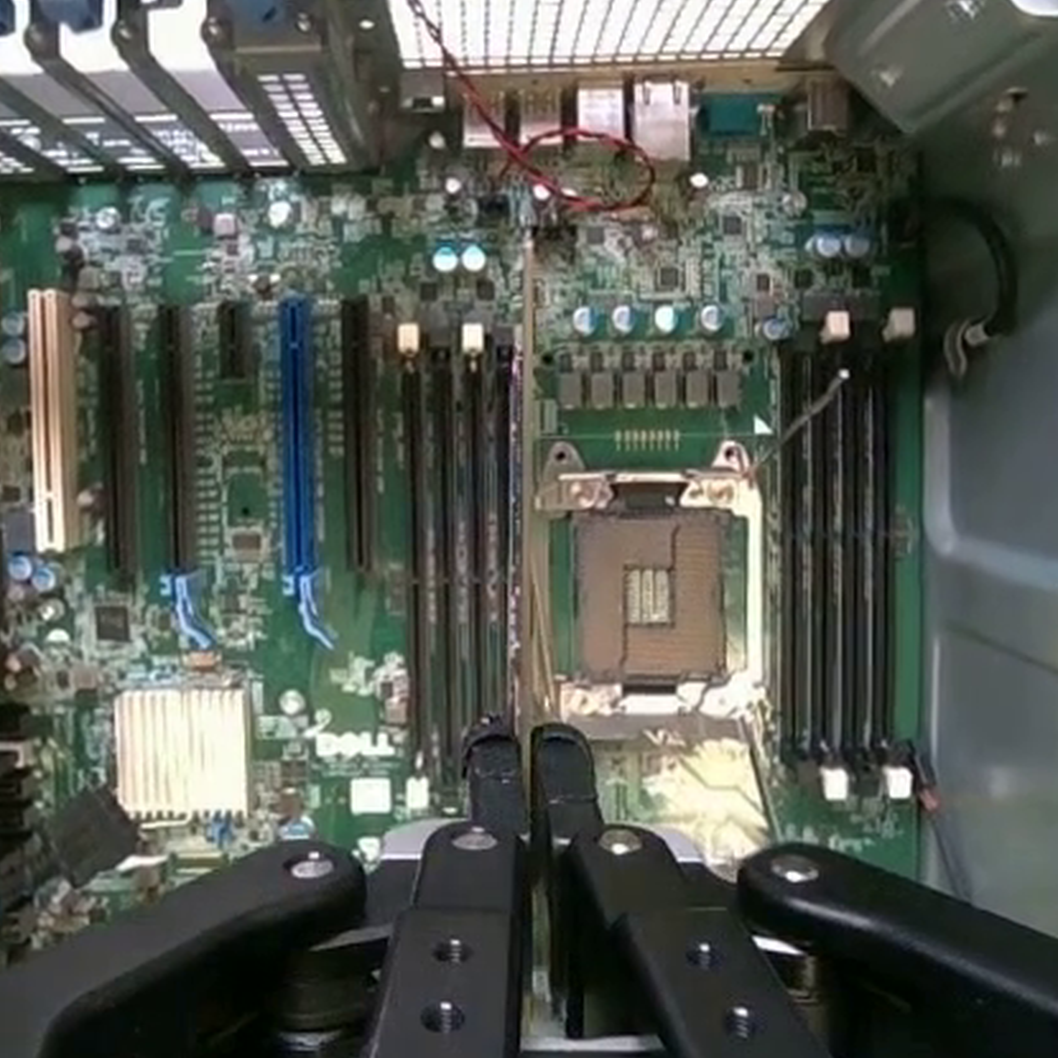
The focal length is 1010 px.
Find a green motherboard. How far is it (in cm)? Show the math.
Position in the image: (353, 467)
Edge pixels: (6, 547), (918, 477)
Size in pixels = √((918 − 6)² + (547 − 477)²) = 915 px
Actual size ≈ 31.0 cm
Depth = focal length × actual size / size in pixels = 1010 × 31.0 / 915 = 34.2 cm
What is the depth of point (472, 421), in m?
0.335
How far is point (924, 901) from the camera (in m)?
0.096
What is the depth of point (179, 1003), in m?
0.086
